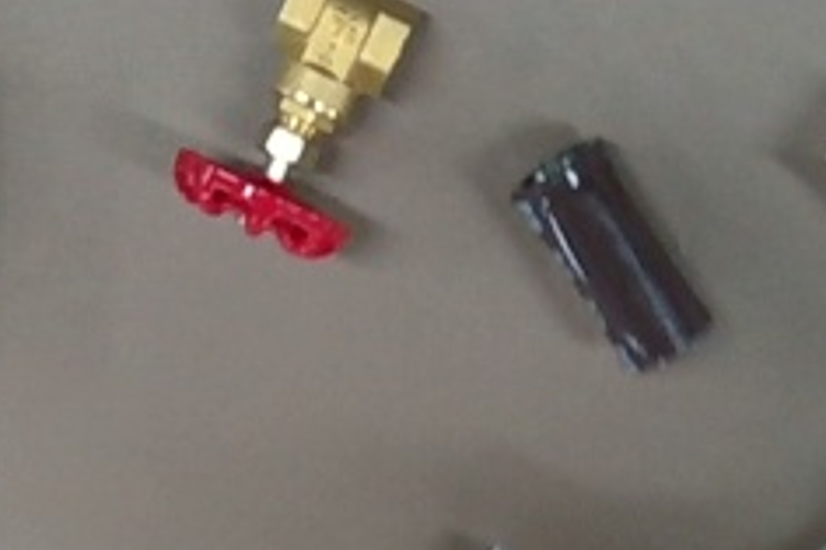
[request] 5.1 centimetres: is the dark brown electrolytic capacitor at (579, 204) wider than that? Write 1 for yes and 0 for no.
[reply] 0
